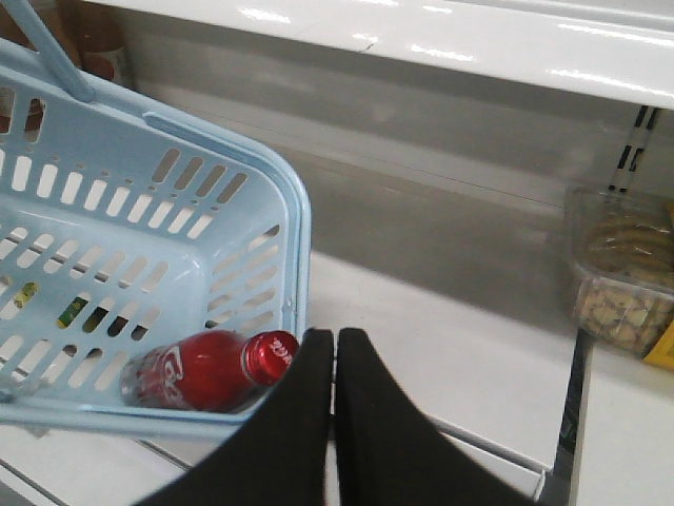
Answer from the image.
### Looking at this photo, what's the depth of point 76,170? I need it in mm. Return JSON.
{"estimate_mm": 376}

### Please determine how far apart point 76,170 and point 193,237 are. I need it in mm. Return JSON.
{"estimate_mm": 119}

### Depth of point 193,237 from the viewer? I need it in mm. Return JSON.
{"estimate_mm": 468}

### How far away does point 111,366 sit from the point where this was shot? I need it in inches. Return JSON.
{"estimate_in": 15.7}

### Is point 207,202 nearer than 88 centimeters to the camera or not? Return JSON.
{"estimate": true}

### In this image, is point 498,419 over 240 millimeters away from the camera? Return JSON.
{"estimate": true}

